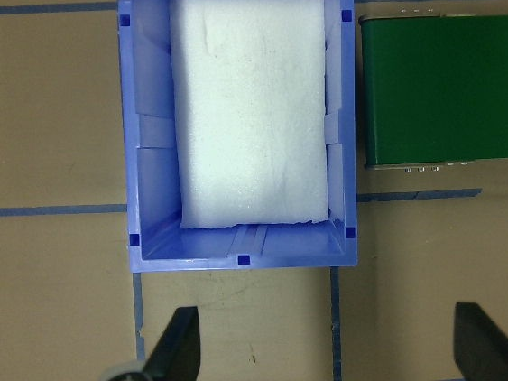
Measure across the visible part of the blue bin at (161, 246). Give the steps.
Real span ≈ 20.3 cm
Edges: (122, 110), (353, 104)
Apparent span = sqrt((353 - 122)^2 + (110 - 104)^2) = 231 px
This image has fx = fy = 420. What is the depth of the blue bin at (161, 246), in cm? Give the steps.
Depth = focal length * real span / apparent span = 420 * 20.3 / 231 = 36.9 cm
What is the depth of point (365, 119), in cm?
44.9
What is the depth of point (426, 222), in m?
0.516
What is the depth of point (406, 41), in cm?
43.1
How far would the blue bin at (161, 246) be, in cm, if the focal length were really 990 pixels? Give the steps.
Depth = focal length * real span / apparent span = 990 * 20.3 / 231 = 87.0 cm
